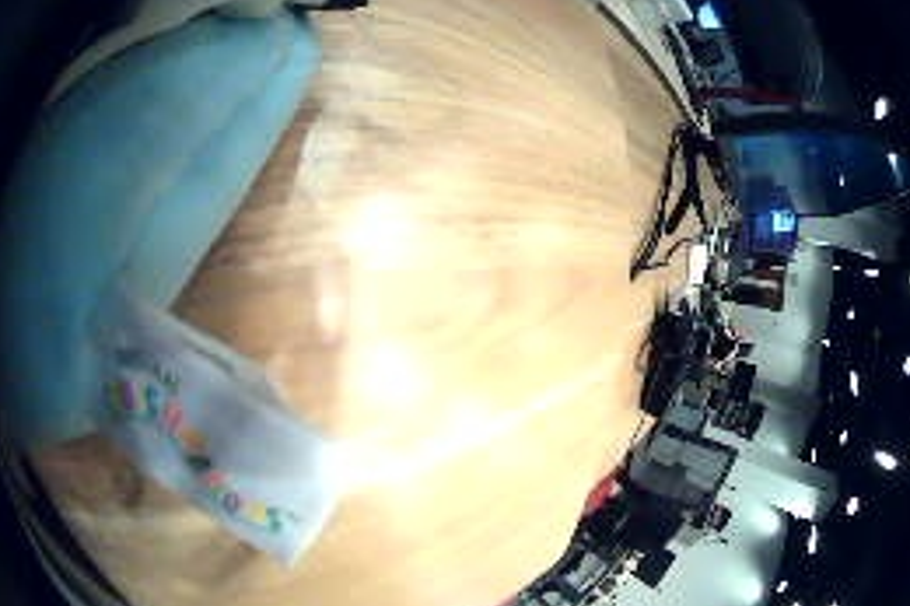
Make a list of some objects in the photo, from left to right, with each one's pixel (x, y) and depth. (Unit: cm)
red object: [603, 488]; 102.6 cm
black cable: [656, 229]; 28.7 cm

